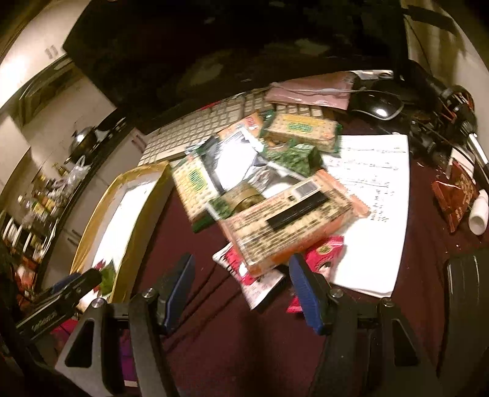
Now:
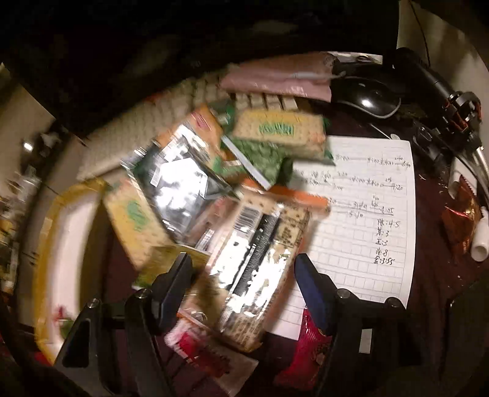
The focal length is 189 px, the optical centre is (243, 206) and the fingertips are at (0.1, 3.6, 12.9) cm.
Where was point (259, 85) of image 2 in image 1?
[294, 98]
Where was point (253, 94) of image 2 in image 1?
[290, 105]
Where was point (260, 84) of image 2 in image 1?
[295, 97]
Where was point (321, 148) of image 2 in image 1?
[330, 142]
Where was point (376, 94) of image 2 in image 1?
[383, 102]
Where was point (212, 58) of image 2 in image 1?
[258, 76]
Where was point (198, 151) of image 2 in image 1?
[247, 141]
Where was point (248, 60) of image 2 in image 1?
[287, 79]
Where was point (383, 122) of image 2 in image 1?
[388, 124]
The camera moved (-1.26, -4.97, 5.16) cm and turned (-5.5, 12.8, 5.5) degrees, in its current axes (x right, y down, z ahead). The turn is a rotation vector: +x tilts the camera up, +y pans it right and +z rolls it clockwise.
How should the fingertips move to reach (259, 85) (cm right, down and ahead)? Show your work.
In image 1: (294, 98)
Lens distortion: too large to triangulate
Depth ~ 17.5 cm
Right of the camera ~ 1.8 cm
Down from the camera ~ -13.3 cm
From the fingertips = (right, down, depth) - fingertips = (1.8, -13.3, 17.5) - (0.1, 3.6, 12.9) = (1.7, -16.9, 4.6) cm
If I closed now, would that point be between the fingertips? no
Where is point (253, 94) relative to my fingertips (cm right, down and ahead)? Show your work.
In image 1: (290, 105)
Lens distortion: too large to triangulate
Depth ~ 18.5 cm
Right of the camera ~ 1.1 cm
Down from the camera ~ -12.6 cm
From the fingertips = (right, down, depth) - fingertips = (1.1, -12.6, 18.5) - (0.1, 3.6, 12.9) = (1.0, -16.2, 5.6) cm
If I closed now, would that point be between the fingertips? no
